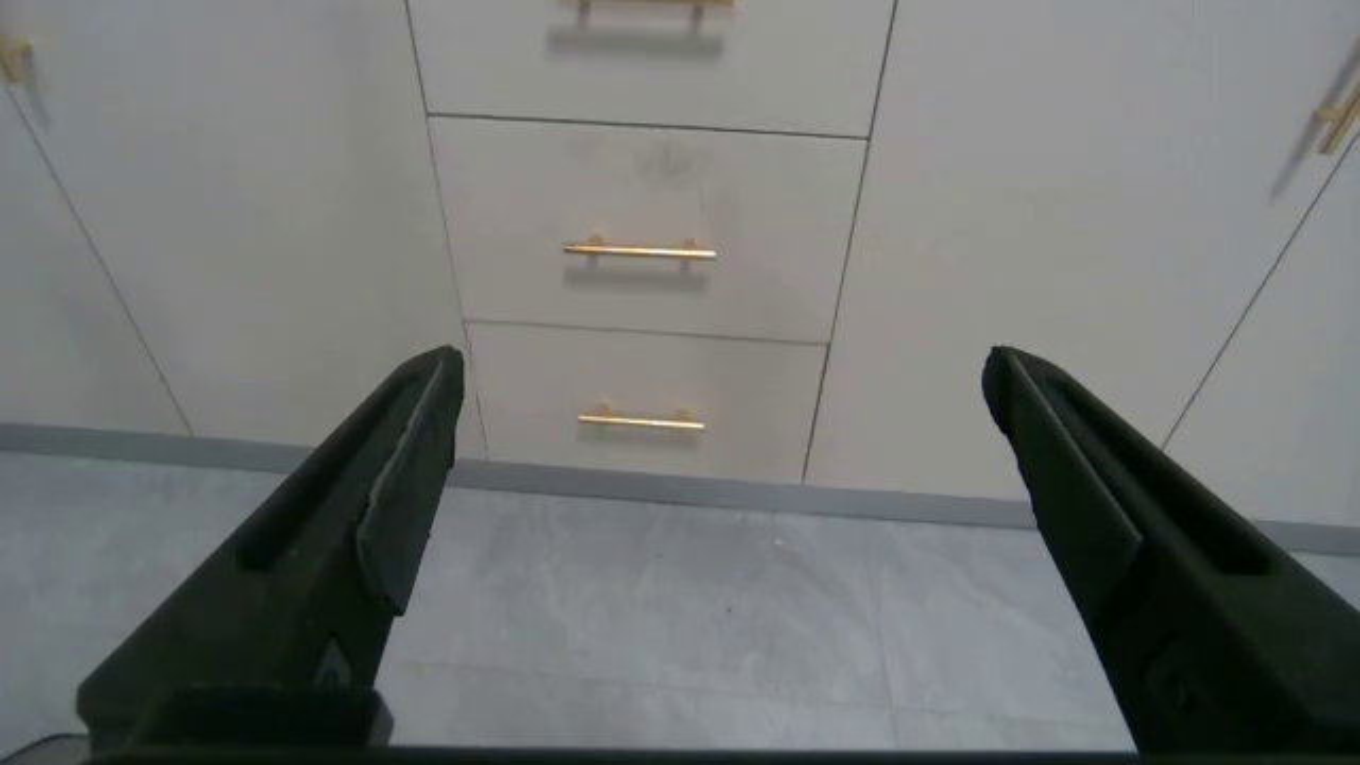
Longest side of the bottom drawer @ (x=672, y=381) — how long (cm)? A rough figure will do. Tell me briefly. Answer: close to 42 cm
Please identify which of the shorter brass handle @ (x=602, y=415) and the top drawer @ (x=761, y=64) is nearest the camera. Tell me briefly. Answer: The closer one is the top drawer.
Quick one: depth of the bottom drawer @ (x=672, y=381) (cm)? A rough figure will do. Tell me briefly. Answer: The depth is 83 cm.
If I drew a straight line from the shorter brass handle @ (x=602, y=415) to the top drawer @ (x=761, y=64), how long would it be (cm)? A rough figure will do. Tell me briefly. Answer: Approximately 45 cm.
